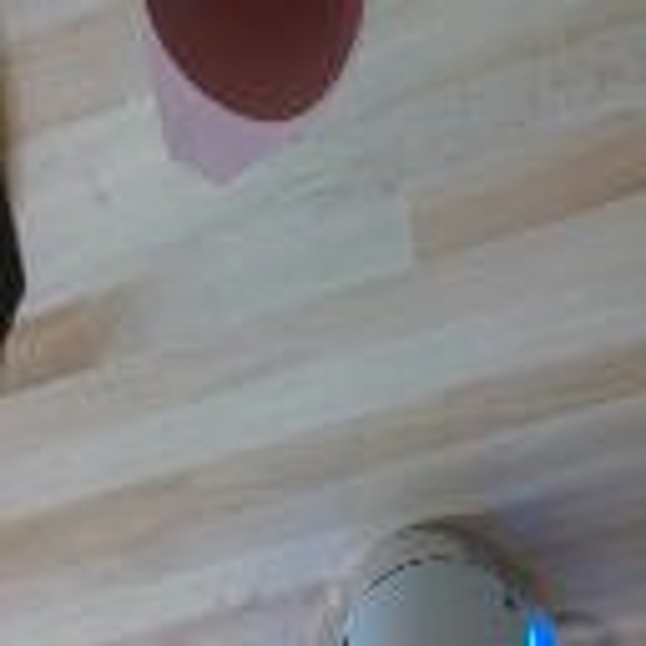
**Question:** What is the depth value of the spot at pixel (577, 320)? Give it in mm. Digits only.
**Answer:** 372

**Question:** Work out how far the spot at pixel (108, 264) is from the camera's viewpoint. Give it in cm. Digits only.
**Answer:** 35.1

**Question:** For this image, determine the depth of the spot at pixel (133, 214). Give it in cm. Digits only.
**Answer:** 33.8

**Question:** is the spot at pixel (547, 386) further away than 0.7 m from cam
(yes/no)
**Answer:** no

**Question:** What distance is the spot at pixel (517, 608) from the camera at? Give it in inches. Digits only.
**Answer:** 16.9

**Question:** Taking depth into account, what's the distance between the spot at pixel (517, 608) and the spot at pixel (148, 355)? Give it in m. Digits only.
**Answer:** 0.276

